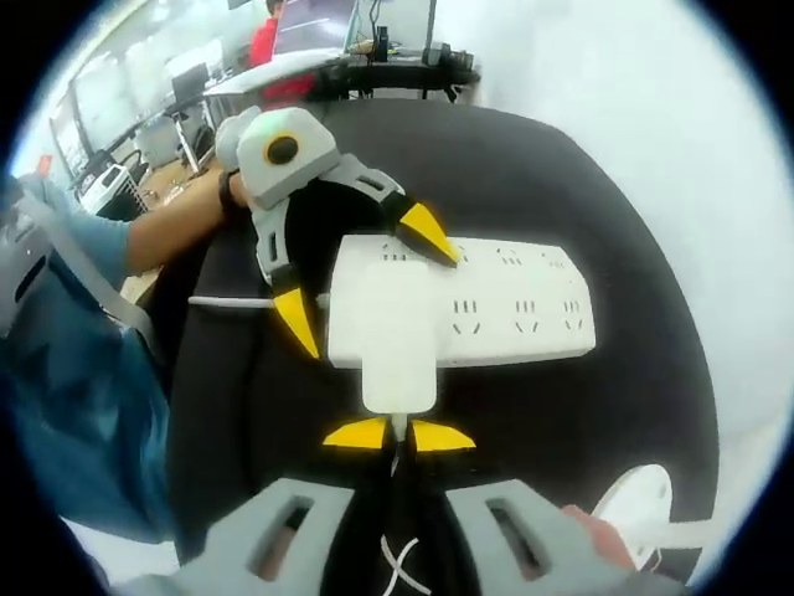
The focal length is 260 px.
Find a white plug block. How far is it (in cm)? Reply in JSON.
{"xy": [395, 332], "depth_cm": 10.9}
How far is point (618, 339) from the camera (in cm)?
19.2
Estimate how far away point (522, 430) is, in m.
0.153
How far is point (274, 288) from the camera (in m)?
0.162
